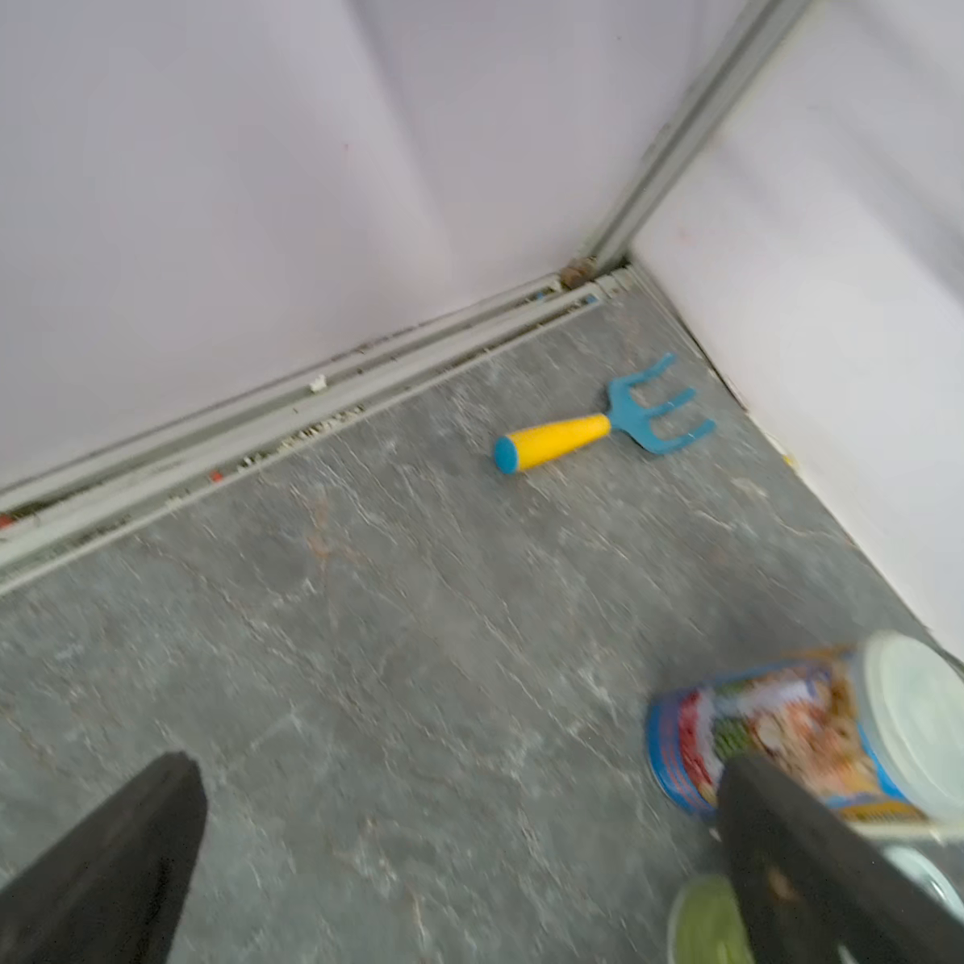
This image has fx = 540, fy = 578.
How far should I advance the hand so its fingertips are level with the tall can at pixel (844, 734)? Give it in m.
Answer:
0.095 metres.
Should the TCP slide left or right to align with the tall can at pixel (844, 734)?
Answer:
Right.
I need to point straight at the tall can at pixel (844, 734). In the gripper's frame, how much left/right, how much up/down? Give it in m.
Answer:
0.165 metres right; 0.107 metres down.
